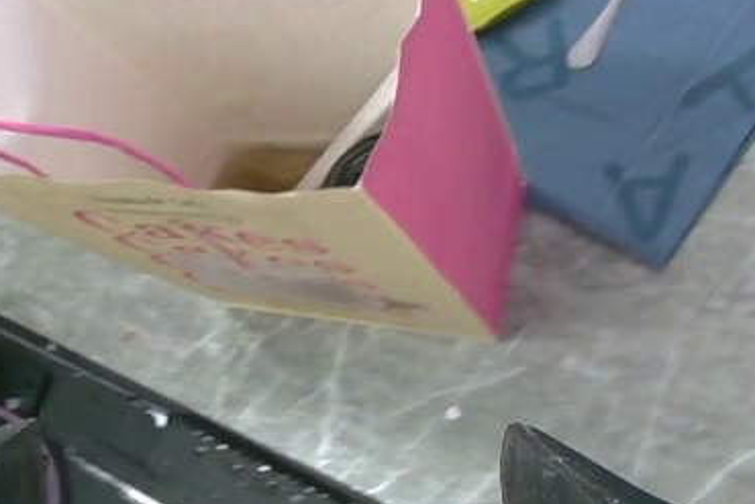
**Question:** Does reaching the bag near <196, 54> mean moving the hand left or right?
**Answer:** left

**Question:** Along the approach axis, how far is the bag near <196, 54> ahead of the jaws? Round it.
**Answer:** 33 cm

